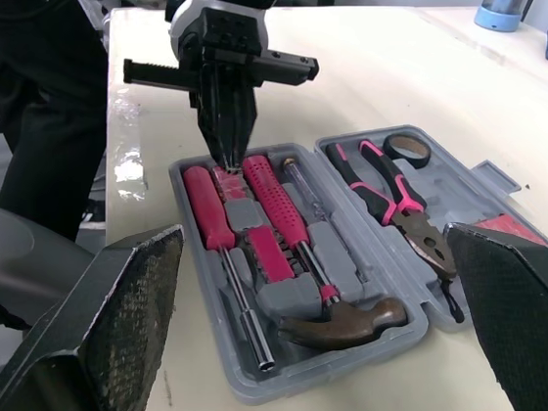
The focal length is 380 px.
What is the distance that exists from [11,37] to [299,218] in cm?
80.5

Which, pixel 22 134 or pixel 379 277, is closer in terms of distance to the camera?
pixel 379 277

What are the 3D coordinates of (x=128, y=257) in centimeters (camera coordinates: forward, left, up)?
(7.1, 2.7, -1.0)

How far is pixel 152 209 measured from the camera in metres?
0.311

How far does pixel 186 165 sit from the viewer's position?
313 mm

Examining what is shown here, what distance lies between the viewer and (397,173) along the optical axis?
31.9 centimetres

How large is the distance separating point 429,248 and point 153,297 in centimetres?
22.7

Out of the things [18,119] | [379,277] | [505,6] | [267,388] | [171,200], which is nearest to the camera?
[267,388]

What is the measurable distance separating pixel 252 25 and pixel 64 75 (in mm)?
747

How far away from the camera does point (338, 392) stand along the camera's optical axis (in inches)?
8.39

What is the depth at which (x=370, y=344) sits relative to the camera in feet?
0.693

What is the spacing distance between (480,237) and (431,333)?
0.183m

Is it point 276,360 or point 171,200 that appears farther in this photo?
point 171,200

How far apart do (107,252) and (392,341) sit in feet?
0.600

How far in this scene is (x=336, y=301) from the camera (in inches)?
8.94

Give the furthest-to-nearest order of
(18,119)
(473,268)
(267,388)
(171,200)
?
(18,119)
(171,200)
(267,388)
(473,268)

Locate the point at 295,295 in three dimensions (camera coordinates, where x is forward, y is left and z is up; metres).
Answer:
(0.230, -0.012, -0.053)

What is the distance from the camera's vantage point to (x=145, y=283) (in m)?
0.076

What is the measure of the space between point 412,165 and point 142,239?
1.009 feet

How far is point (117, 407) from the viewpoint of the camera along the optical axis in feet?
0.207

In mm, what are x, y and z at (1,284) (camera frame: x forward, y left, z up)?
(343, 243, -70)

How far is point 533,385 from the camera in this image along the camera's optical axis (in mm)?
67

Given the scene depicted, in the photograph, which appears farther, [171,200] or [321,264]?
[171,200]
